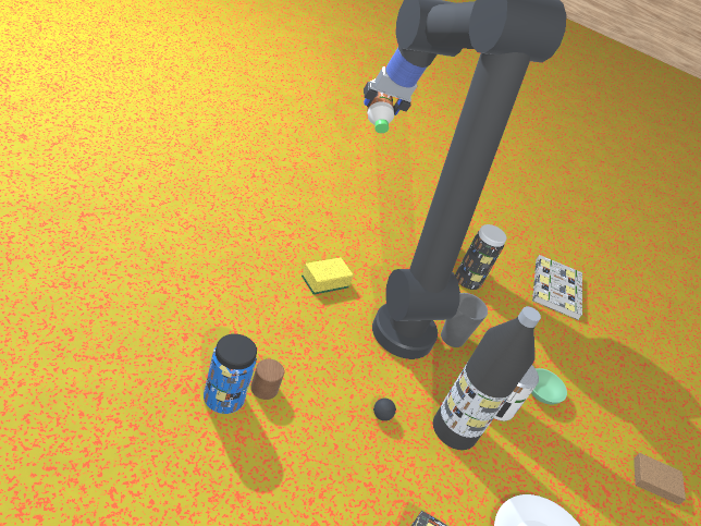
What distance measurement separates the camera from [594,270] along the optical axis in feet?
5.677

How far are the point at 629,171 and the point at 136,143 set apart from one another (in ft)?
5.315

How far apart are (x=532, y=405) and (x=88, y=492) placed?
0.817 m

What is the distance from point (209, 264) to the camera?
134.1cm

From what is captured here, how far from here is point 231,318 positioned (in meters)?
1.250

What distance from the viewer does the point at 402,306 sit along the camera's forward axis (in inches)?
48.51

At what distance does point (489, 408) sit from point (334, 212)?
2.203ft

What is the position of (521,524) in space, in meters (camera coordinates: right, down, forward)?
(0.284, 0.433, 1.090)

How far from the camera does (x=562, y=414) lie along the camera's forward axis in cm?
130.9

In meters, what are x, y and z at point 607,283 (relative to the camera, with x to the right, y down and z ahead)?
(0.669, 0.054, 1.702)

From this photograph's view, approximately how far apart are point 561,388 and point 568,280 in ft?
1.249

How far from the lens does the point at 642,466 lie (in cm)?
123.6

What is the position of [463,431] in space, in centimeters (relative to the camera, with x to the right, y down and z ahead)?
(19.5, 29.2, 113.9)

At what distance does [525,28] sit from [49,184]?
38.99 inches

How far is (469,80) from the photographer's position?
2.447m

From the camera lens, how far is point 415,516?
1.051 m

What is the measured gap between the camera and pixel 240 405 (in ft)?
3.586

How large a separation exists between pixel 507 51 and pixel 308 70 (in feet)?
4.022
